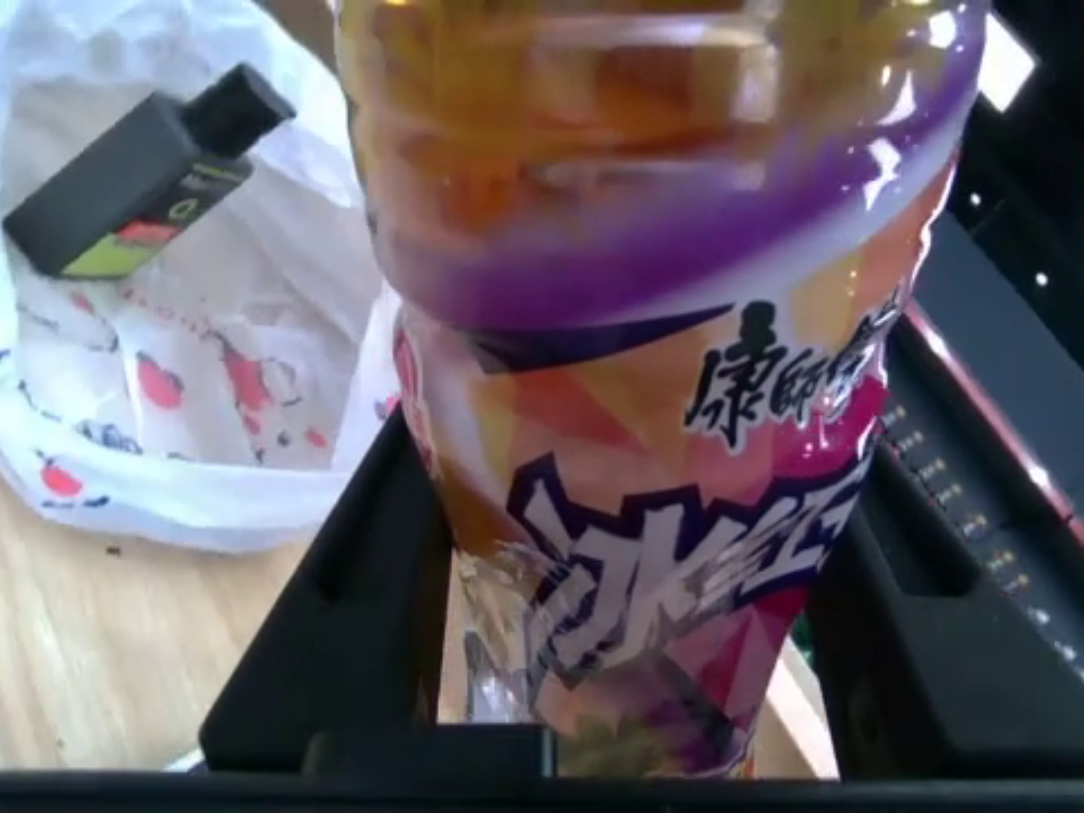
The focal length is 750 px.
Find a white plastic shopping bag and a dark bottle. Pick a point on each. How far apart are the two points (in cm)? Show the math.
White plastic shopping bag: pixel (168, 396), depth ≈ 33.8 cm
Dark bottle: pixel (163, 165), depth ≈ 31.3 cm
Gap in the image plane ≈ 9.8 cm
Depth gap = 33.8 - 31.3 = 2.5 cm
Distance = √(gap in the image plane² + depth gap²) = √(9.8² + 2.5²) = 10.1 cm
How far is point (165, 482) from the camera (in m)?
0.255
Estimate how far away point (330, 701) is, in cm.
6.9
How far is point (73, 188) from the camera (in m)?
0.313
